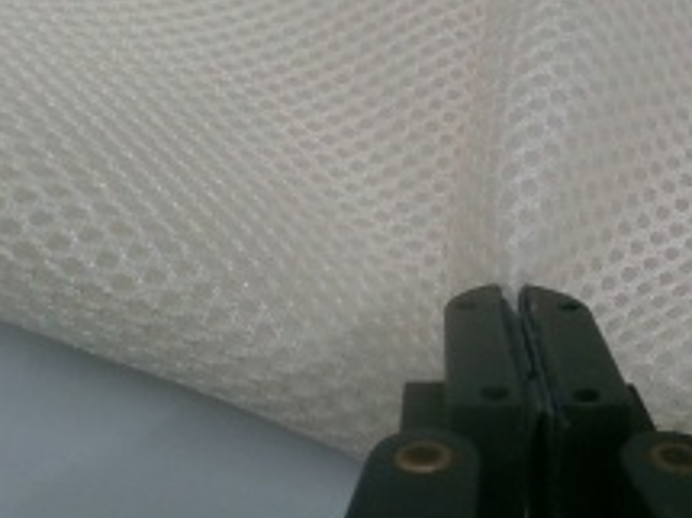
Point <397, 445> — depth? About 7.4 cm
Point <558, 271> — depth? About 13.4 cm
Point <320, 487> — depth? About 12.9 cm
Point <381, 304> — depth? About 13.9 cm
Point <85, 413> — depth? About 13.9 cm
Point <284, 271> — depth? About 14.0 cm
